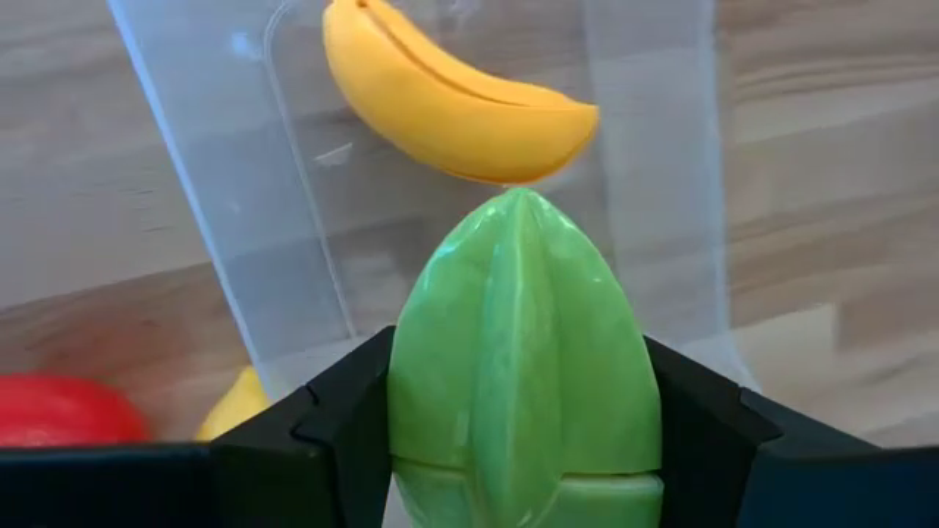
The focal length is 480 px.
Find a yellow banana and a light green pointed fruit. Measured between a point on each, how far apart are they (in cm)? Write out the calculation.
Yellow banana: pixel (493, 129), depth ≈ 14.6 cm
Light green pointed fruit: pixel (525, 431), depth ≈ 7.9 cm
Offset across the image ≈ 7.0 cm
Depth offset = 14.6 − 7.9 = 6.7 cm
Distance = √(offset across the image² + depth offset²) = √(7.0² + 6.7²) = 9.7 cm
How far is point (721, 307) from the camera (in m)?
0.227
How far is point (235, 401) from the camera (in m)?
0.167
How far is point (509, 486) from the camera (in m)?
0.078
